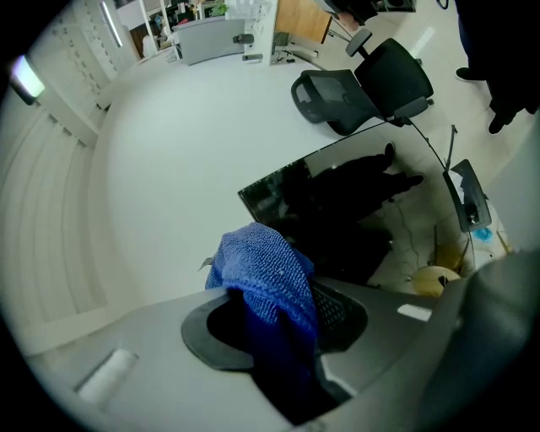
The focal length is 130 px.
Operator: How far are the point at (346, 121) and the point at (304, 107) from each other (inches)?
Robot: 9.7
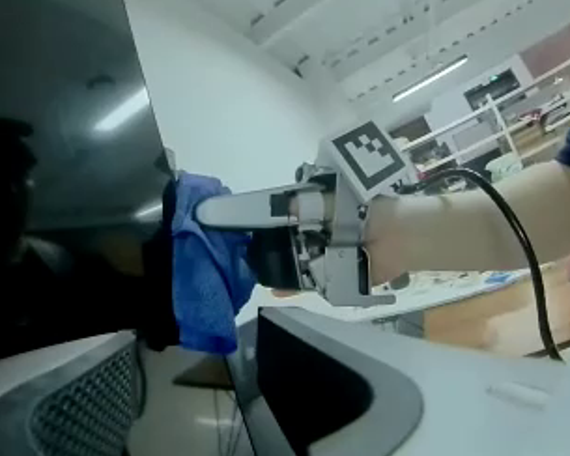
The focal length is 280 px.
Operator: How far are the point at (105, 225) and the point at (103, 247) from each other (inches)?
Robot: 0.6
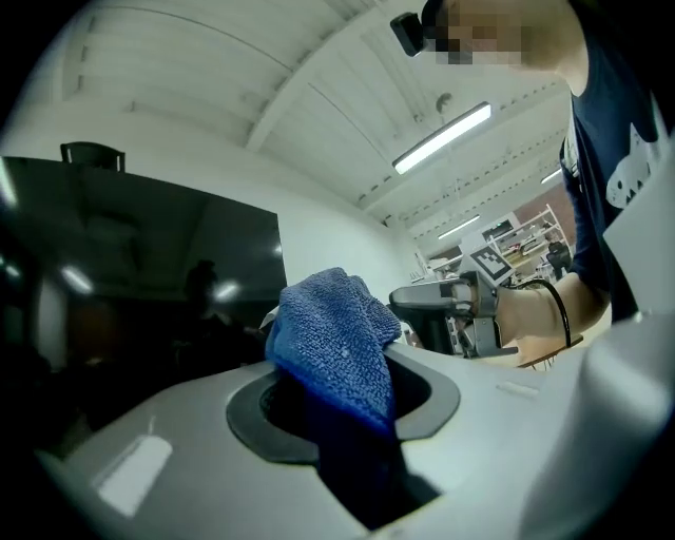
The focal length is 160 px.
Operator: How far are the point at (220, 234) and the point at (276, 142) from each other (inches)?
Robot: 54.2
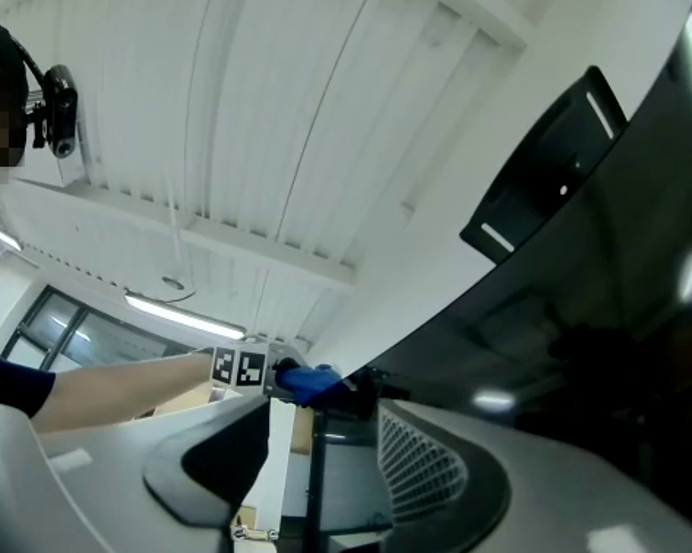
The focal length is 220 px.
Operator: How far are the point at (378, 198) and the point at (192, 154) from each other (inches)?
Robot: 46.8
